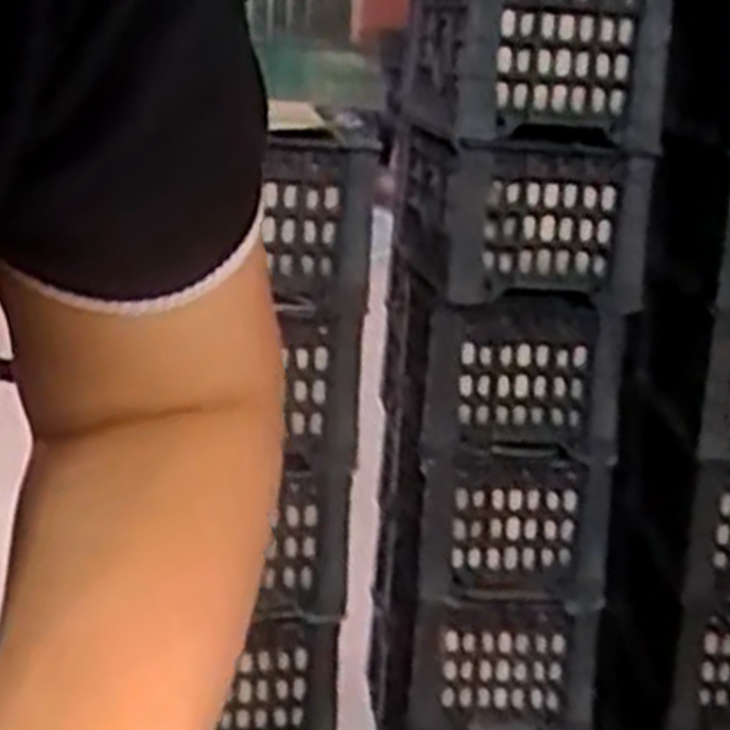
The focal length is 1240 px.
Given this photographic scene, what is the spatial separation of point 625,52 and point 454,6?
177 millimetres

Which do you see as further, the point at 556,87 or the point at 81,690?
the point at 556,87

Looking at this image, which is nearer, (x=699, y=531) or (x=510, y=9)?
(x=510, y=9)

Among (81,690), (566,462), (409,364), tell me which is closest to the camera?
(81,690)

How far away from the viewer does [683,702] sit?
141.5cm

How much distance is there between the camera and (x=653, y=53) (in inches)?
45.01

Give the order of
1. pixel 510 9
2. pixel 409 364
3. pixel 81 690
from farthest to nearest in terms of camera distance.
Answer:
1. pixel 409 364
2. pixel 510 9
3. pixel 81 690

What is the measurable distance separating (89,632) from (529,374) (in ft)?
3.221

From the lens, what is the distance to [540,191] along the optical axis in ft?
4.014

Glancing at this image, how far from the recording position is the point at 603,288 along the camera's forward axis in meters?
1.225

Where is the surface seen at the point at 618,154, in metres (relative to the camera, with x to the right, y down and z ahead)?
(0.243, -0.202, 1.191)

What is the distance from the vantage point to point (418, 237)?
132.8 centimetres

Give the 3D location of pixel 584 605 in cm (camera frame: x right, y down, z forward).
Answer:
(23.0, 25.2, 133.3)

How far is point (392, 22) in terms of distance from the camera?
1.735 m

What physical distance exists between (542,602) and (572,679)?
0.102 meters

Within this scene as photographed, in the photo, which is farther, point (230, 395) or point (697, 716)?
point (697, 716)

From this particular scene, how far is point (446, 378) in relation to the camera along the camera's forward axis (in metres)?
1.277

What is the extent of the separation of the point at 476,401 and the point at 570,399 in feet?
0.309

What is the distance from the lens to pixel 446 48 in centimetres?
126.6

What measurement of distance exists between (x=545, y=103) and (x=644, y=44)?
0.348 ft

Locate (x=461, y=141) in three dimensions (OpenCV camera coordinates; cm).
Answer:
(9.1, -21.1, 117.0)

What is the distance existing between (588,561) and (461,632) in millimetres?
155

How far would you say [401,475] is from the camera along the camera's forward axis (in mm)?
1522
